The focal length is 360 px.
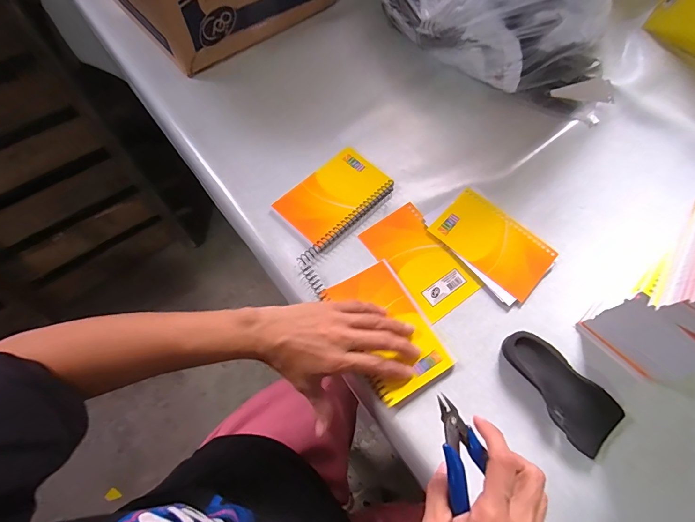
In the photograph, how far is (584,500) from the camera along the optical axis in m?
0.312

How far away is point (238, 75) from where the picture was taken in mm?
518

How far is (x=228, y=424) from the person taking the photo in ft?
1.590

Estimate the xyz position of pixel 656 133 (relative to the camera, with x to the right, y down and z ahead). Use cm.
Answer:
(42.1, -17.4, 49.3)

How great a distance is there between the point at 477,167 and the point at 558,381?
0.268m

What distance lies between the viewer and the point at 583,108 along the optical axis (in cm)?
50.3

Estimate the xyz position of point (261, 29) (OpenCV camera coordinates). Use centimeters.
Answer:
(-12.6, -33.7, 53.6)

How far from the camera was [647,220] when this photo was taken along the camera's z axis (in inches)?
17.08

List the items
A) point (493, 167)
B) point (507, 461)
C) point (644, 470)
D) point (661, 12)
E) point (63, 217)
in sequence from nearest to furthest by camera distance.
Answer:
point (507, 461)
point (644, 470)
point (493, 167)
point (661, 12)
point (63, 217)

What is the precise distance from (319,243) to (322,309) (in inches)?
3.58

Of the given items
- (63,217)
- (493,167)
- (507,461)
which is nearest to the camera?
(507,461)

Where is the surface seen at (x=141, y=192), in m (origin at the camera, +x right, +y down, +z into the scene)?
(-0.631, -0.210, 1.123)

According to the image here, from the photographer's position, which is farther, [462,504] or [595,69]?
[595,69]

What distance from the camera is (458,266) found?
1.328ft

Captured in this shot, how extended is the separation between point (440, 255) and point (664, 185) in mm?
311

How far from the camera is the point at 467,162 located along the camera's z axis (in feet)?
1.536

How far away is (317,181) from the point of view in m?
0.440

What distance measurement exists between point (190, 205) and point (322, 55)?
35.52 inches

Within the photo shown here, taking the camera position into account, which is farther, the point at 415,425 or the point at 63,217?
the point at 63,217

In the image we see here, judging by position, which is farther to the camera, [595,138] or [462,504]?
[595,138]

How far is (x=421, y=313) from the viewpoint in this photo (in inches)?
14.81

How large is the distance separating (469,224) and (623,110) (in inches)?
12.14

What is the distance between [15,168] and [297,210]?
2.942ft
